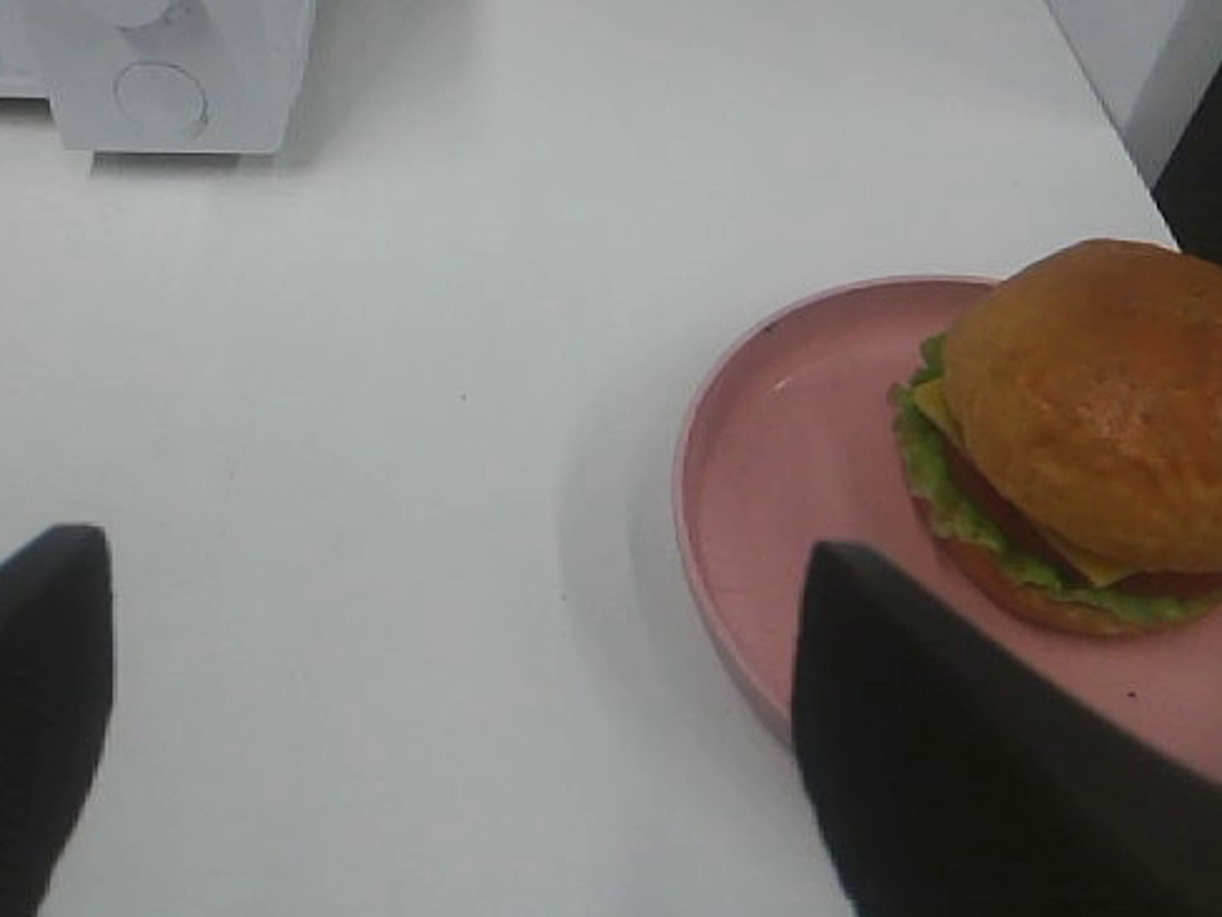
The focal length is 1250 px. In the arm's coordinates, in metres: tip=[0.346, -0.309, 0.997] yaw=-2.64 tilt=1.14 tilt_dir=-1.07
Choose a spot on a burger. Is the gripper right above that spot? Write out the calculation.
Burger: pixel (1080, 429)
Going straight down, the gripper lands: below the image
Error right in the image ≈ 0.167 m
Error up in the image ≈ 0.144 m
Image right, in the arm's axes = (cos(yaw), sin(yaw)) = (cos(-2.64), sin(-2.64)) = (-0.877, -0.481)
Image up, in the arm's axes = (-sin(yaw), cos(yaw)) = (0.481, -0.877)
Move = error right * image right + error up * image up = 0.167 * (-0.877, -0.481) + 0.144 * (0.481, -0.877) = (-0.077, -0.207) m
Goal = tip + move = (0.346, -0.309) + (-0.077, -0.207) = (0.269, -0.516) m
Distance to move = sqrt((-0.077)^2 + (-0.207)^2) = 0.221 m
Lined up (within 0.02 m)? 0.221 >= 0.02, so no
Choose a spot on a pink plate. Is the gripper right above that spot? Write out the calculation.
Pink plate: pixel (785, 452)
Going straight down, the gripper lands: below the image
Error right in the image ≈ 0.112 m
Error up in the image ≈ 0.190 m
Image right, in the arm's axes = (cos(yaw), sin(yaw)) = (cos(-2.64), sin(-2.64)) = (-0.877, -0.481)
Image up, in the arm's axes = (-sin(yaw), cos(yaw)) = (0.481, -0.877)
Move = error right * image right + error up * image up = 0.112 * (-0.877, -0.481) + 0.190 * (0.481, -0.877) = (-0.007, -0.221) m
Goal = tip + move = (0.346, -0.309) + (-0.007, -0.221) = (0.339, -0.530) m
Distance to move = sqrt((-0.007)^2 + (-0.221)^2) = 0.221 m
Lined up (within 0.02 m)? 0.221 >= 0.02, so no
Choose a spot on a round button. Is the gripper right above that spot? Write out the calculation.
Round button: pixel (156, 96)
Going straight down, the gripper lands: below the image
Error right in the image ≈ -0.111 m
Error up in the image ≈ 0.331 m
Image right, in the arm's axes = (cos(yaw), sin(yaw)) = (cos(-2.64), sin(-2.64)) = (-0.877, -0.481)
Image up, in the arm's axes = (-sin(yaw), cos(yaw)) = (0.481, -0.877)
Move = error right * image right + error up * image up = -0.111 * (-0.877, -0.481) + 0.331 * (0.481, -0.877) = (0.257, -0.237) m
Goal = tip + move = (0.346, -0.309) + (0.257, -0.237) = (0.603, -0.546) m
Distance to move = sqrt(0.257^2 + (-0.237)^2) = 0.350 m
Lined up (within 0.02 m)? 0.350 >= 0.02, so no
